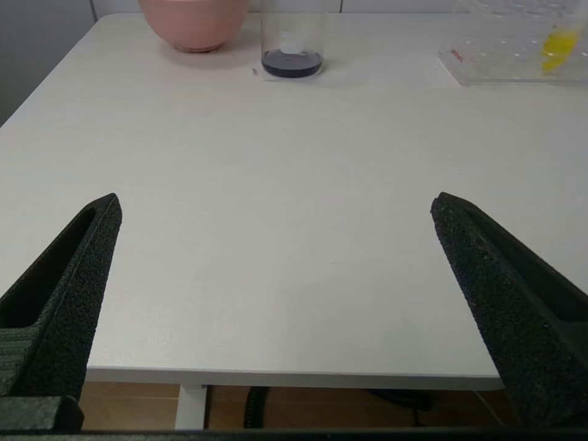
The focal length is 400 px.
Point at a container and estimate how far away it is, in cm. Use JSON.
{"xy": [293, 26], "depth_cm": 43.2}
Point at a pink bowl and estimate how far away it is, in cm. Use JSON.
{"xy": [195, 23], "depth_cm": 46.5}
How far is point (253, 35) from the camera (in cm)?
54.3
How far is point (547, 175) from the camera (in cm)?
32.8
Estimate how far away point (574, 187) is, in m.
0.318
